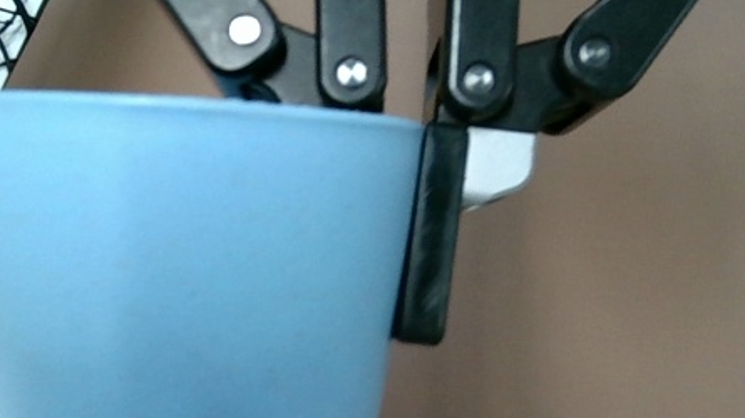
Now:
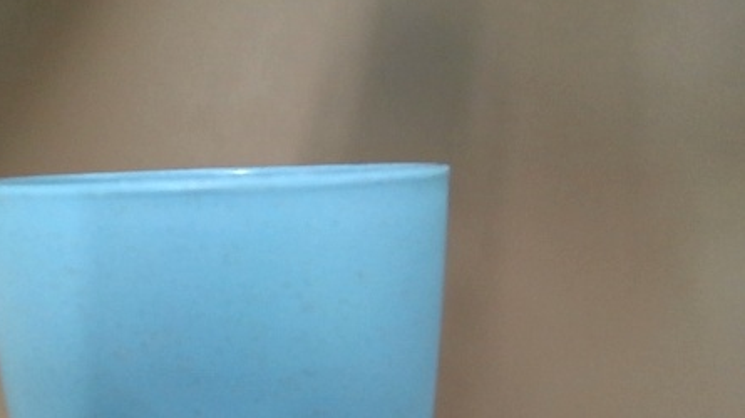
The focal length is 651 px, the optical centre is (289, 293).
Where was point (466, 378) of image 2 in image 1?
[514, 410]
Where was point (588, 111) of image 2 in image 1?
[607, 123]
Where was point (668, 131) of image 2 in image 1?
[693, 131]
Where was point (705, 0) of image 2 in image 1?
out of view
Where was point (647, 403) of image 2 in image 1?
[706, 414]
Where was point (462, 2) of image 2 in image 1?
hidden
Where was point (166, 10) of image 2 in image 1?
[184, 89]
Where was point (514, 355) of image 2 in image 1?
[560, 380]
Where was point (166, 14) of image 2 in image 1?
[184, 92]
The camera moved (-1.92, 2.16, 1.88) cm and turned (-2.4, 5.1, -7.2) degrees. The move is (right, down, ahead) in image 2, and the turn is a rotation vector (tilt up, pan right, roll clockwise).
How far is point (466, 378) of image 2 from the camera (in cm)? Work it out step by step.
Match in image 1: (514, 410)
Lens distortion: small
Corrected for the turn = (514, 410) rotated by (2.4, -5.1, 7.2) degrees = (436, 402)
Disparity in x = 436 − 466 = -30 px
Pixels from centre = 436 − 289 = 147 px
Depth = (focal length × move right − pixels from centre × move ahead) / disparity = (651 × (-1.92) − 147 × 1.88) / (-30) = (-1249.92 − 276.36) / (-30) = -1526.28 / (-30) = 50.9 cm
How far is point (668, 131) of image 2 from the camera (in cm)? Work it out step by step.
Match in image 1: (693, 131)
Lens distortion: small
Corrected for the turn = (693, 131) rotated by (2.4, -5.1, 7.2) degrees = (638, 157)
Disparity in x = 638 − 668 = -30 px
Pixels from centre = 638 − 289 = 349 px
Depth = (focal length × move right − pixels from centre × move ahead) / disparity = (651 × (-1.92) − 349 × 1.88) / (-30) = (-1249.92 − 656.12) / (-30) = -1906.04 / (-30) = 63.5 cm
